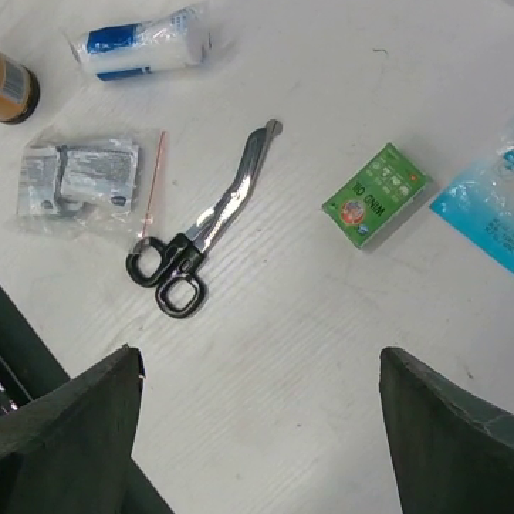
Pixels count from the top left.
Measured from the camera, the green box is 0.326 m away.
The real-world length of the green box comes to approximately 0.055 m.
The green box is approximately 0.034 m in width.
